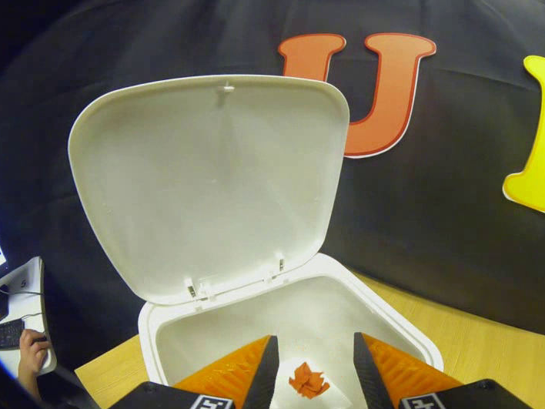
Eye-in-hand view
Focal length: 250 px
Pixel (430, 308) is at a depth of 42.0 cm.
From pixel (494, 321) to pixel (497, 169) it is 42.2 cm.
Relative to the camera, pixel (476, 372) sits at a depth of 23.1 cm.
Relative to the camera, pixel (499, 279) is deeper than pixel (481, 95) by 5.8 cm.
